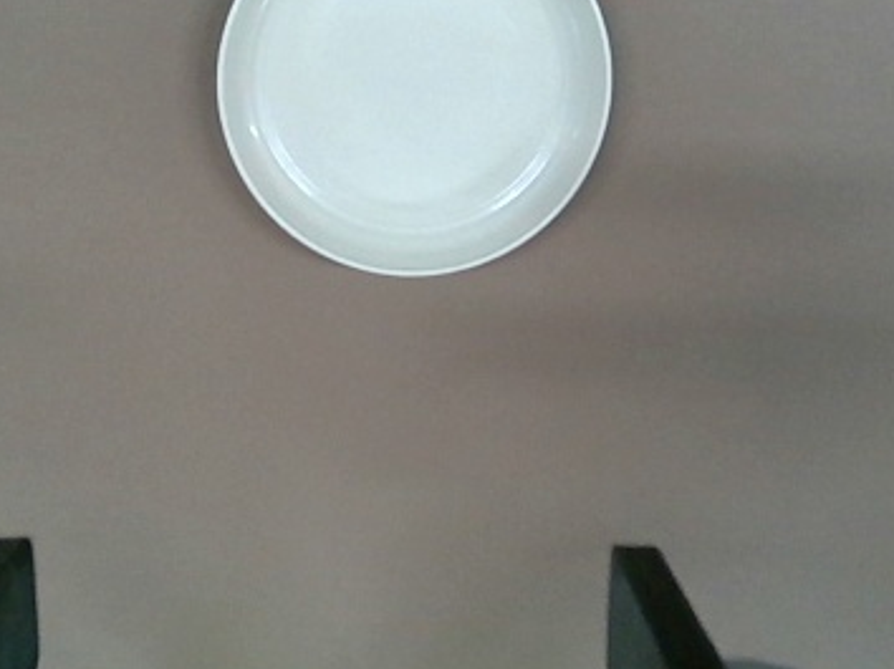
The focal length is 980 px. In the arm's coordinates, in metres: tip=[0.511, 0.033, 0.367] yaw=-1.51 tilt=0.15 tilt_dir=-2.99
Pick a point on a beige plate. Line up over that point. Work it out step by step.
Beige plate: at (415, 79)
Going straight down, the gripper lands at: (357, 143)
Offset right in the image ~ 0.031 m
Offset up in the image ~ 0.033 m
Image right, in the arm's axes = (cos(yaw), sin(yaw)) = (cos(-1.51), sin(-1.51)) = (0.061, -0.998)
Image up, in the arm's axes = (-sin(yaw), cos(yaw)) = (0.998, 0.061)
Move = offset right * image right + offset up * image up = 0.031 * (0.061, -0.998) + 0.033 * (0.998, 0.061) = (0.035, -0.029) m
Goal = tip + move = (0.511, 0.033) + (0.035, -0.029) = (0.546, 0.004) m
Length of the move = sqrt(0.035**2 + (-0.029)**2) = 0.045 m
Lined up before the move (within 0.02 m)? 0.045 >= 0.02, so no
